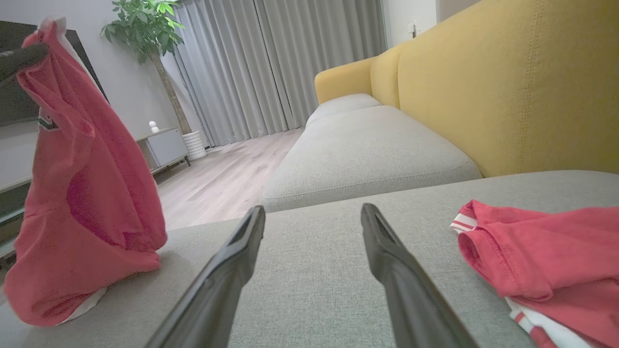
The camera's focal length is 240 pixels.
The camera's distance to the yellow backrest near (508, 87) comes out to 44 cm.
Between the point at (432, 171) and the point at (359, 178), the distance is 16 cm.
The distance from the camera to the point at (359, 178) exceeds that to the red garment near (91, 207) by 30 cm.
The offset in depth of the point at (264, 82) relative to the point at (379, 12) is 50 cm.
The straight-line distance between the point at (397, 216) and the yellow backrest near (508, 87) is 37 cm.
Of the point at (298, 98) and the point at (397, 216), the more distant from the viewpoint is the point at (298, 98).
Comparing how far the point at (434, 135) and the point at (432, 171) are from the camera, the nearer is the point at (432, 171).
